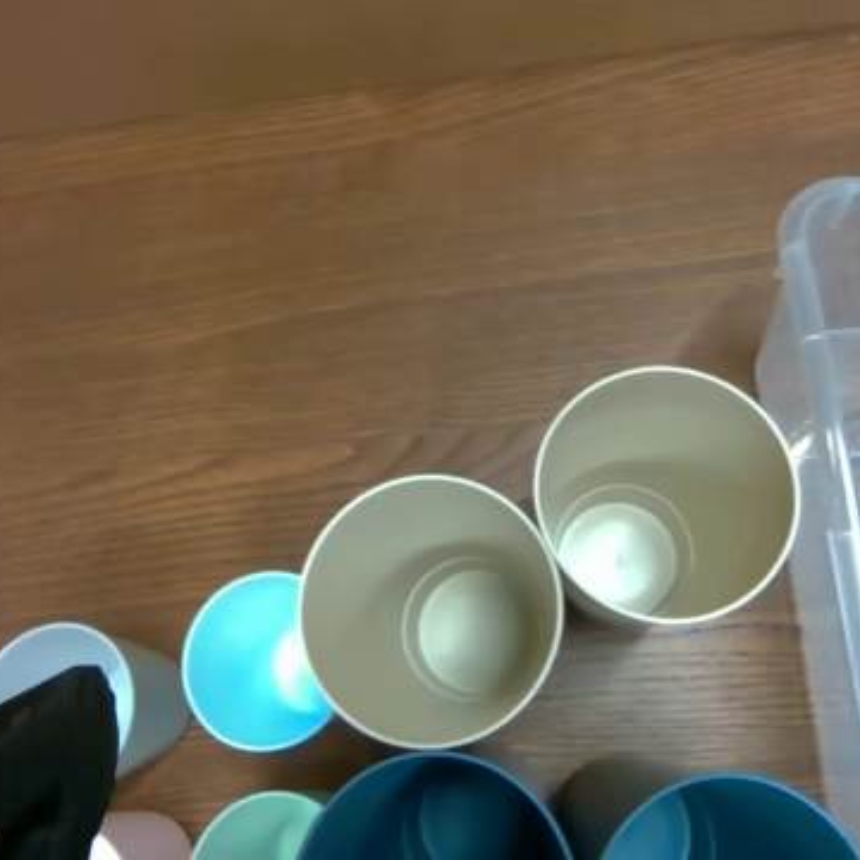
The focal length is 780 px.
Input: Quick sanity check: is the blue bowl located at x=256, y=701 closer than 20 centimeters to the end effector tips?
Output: No
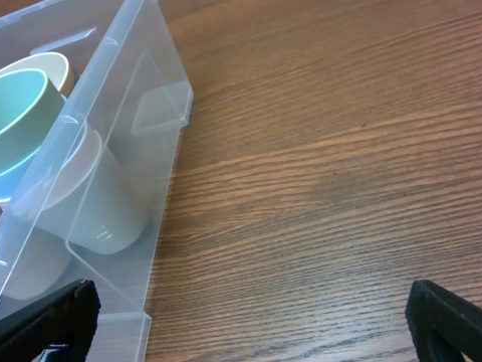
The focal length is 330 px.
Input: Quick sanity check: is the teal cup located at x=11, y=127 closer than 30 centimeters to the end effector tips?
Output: Yes
